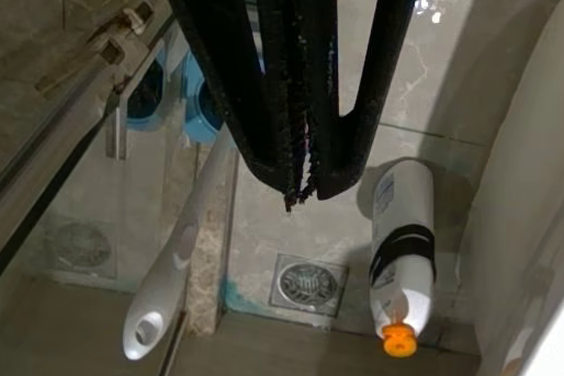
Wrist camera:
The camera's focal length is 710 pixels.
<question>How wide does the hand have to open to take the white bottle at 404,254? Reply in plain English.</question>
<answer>Around 7.0 centimetres, I'd say.</answer>
